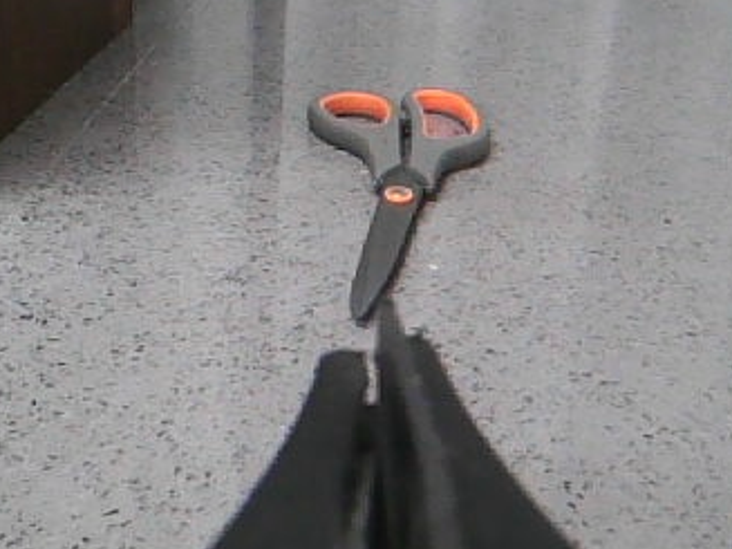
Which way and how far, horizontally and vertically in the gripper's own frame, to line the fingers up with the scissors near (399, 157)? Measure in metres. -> right 0.009 m, down 0.091 m
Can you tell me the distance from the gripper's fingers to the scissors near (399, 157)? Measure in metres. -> roughly 0.317 m
